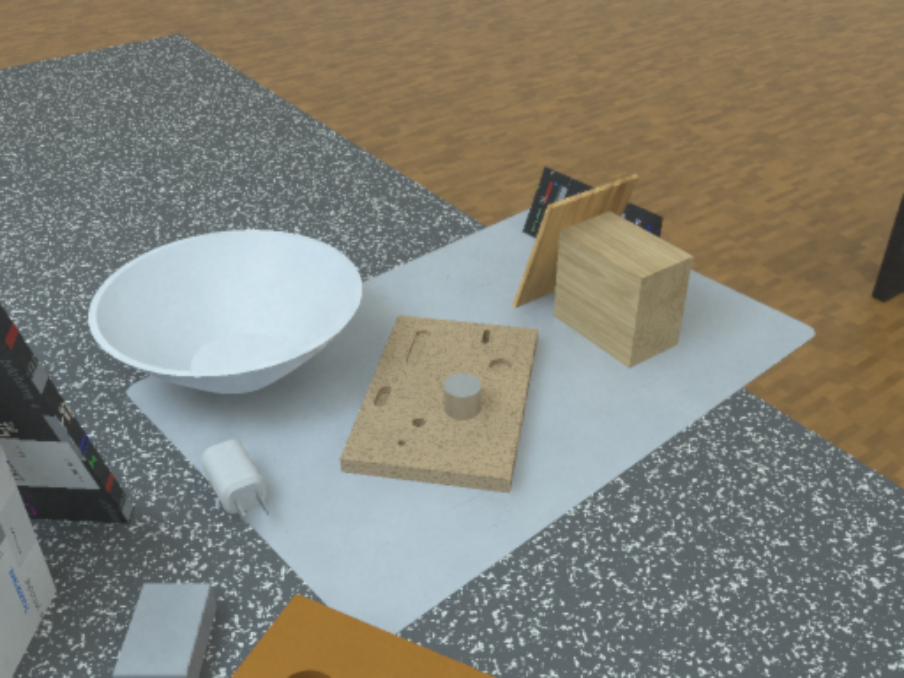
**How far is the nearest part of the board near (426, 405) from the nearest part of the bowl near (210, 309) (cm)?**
3.7

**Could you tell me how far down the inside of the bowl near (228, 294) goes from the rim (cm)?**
5.3

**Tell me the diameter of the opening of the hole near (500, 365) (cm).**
1.5

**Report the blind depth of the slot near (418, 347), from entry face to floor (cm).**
0.3

